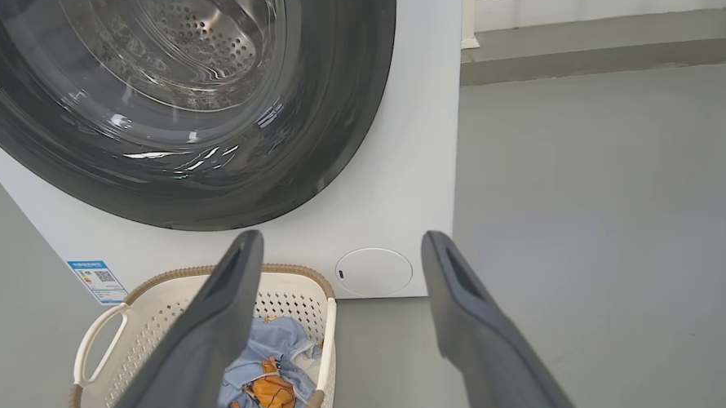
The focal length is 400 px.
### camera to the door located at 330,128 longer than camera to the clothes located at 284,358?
No

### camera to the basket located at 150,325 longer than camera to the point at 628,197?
No

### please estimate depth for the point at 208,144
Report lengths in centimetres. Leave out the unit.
42.0

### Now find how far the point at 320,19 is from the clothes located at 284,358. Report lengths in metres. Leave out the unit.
0.349

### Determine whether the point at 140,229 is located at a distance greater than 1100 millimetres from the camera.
No

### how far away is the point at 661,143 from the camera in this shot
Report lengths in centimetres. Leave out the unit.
80.5

